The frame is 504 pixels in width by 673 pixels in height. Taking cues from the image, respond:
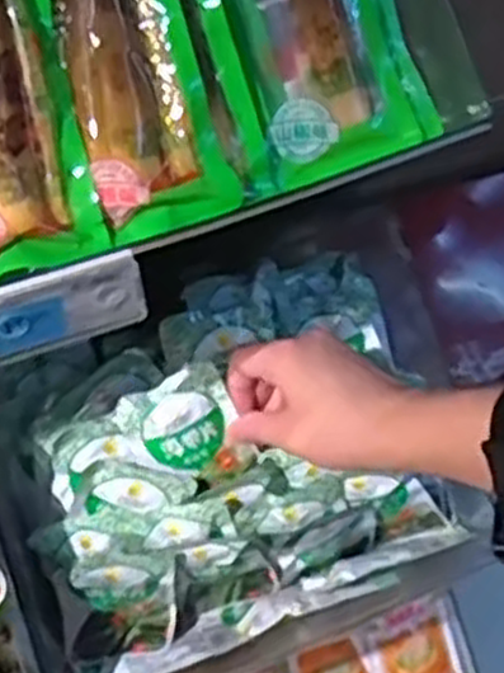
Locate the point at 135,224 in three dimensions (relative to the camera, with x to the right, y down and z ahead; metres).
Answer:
(-0.060, -0.057, 0.489)

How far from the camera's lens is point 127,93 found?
0.483 metres

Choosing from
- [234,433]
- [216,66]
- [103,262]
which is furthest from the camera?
[234,433]

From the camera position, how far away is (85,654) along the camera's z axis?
0.672 meters

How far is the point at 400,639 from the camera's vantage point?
81.0 cm

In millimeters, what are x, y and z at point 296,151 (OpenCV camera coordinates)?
(24, -102, 524)

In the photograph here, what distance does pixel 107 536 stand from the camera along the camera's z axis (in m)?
0.638

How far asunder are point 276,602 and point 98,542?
126 mm

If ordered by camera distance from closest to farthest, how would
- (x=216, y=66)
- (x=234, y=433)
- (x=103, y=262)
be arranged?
(x=103, y=262), (x=216, y=66), (x=234, y=433)

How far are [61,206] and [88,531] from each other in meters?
0.248

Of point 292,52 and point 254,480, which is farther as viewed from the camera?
point 254,480

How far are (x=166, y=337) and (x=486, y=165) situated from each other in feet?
2.339

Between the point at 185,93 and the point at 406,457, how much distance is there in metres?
0.233

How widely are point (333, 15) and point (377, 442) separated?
0.238 metres

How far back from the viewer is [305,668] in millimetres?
782

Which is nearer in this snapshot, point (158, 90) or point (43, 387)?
point (158, 90)

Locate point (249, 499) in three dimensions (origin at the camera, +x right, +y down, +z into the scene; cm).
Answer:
(-0.1, 10.5, 63.7)

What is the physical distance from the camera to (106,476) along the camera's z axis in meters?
0.625

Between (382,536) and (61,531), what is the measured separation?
0.745ft

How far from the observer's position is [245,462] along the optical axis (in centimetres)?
64.7

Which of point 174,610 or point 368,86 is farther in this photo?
point 174,610

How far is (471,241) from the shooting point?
122.2 cm

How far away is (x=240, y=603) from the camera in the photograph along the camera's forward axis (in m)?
0.686
